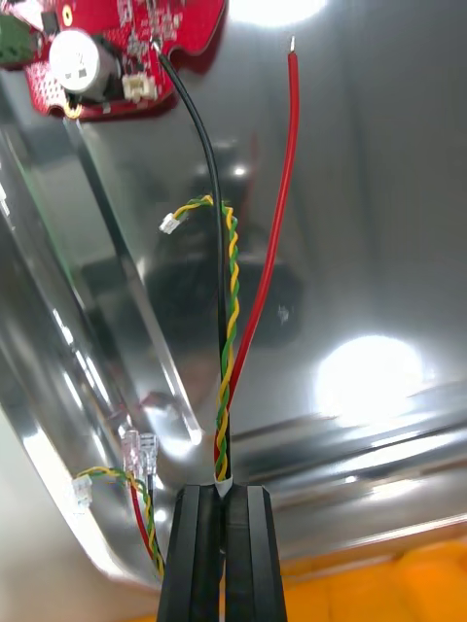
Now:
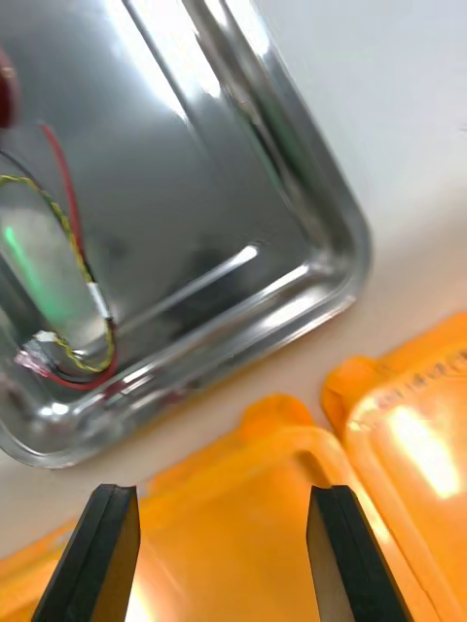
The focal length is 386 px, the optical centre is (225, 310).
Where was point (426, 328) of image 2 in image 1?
out of view
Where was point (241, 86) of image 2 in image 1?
out of view
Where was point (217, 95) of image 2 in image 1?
out of view
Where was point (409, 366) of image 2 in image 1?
out of view
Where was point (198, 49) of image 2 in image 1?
out of view
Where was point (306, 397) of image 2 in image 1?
out of view
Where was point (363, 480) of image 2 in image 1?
out of view
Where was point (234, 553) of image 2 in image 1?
out of view
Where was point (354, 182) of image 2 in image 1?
out of view
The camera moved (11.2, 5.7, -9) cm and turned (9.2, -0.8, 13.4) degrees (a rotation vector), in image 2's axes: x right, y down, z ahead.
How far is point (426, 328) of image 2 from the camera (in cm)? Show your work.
Match in image 1: out of view, so can't triangulate
Estimated depth ≈ 26.0 cm
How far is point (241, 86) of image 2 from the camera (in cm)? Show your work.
Match in image 1: out of view, so can't triangulate
Estimated depth ≈ 23.2 cm
